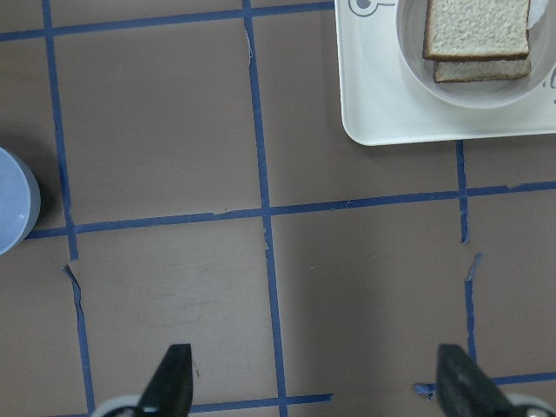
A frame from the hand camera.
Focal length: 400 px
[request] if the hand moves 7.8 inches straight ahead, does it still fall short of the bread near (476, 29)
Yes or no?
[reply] Yes
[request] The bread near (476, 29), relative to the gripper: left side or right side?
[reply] Right
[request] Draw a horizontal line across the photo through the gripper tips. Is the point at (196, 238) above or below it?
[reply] Above
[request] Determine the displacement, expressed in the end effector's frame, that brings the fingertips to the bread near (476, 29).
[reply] 7.9 inches right, 8.8 inches up, 12.1 inches forward
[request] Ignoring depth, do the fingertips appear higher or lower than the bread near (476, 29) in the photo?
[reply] Lower
